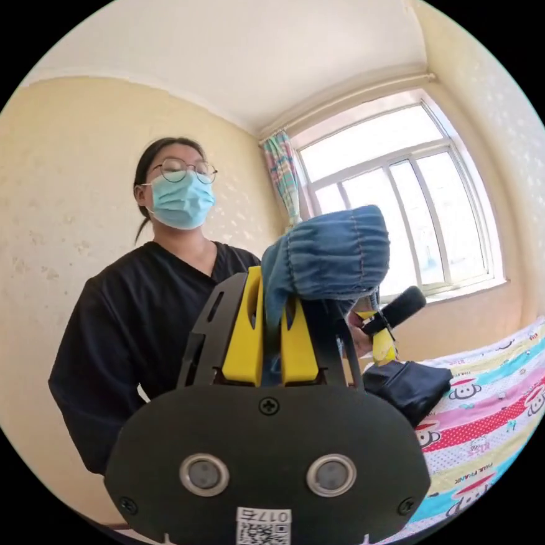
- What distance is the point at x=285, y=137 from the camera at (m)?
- 1.506 meters
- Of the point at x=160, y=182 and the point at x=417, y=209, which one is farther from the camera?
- the point at x=417, y=209
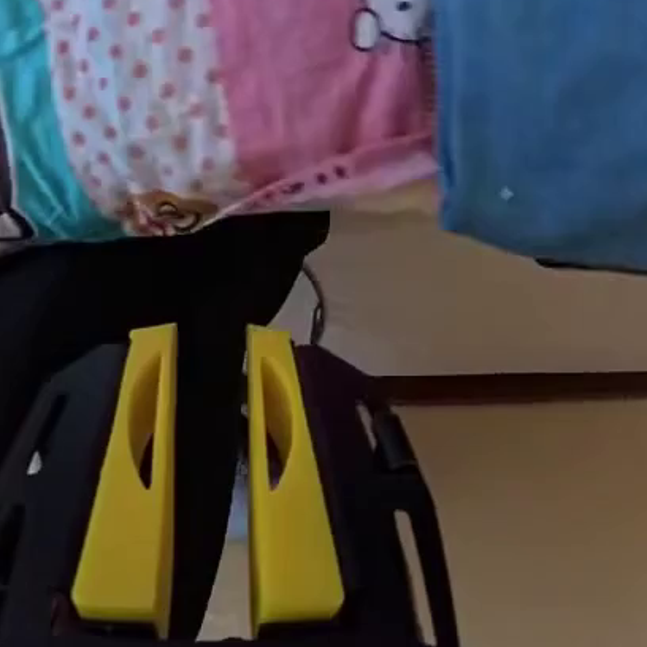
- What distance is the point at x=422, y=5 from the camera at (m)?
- 0.162 meters
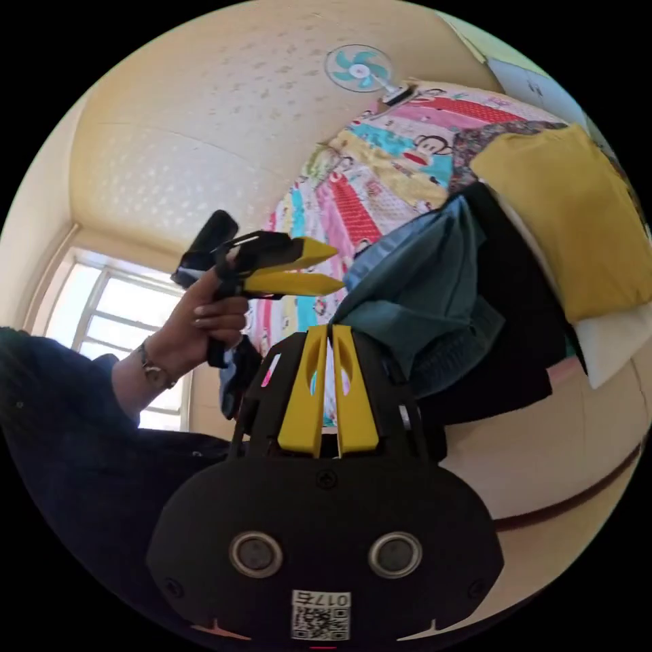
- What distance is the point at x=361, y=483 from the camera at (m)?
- 0.044 meters
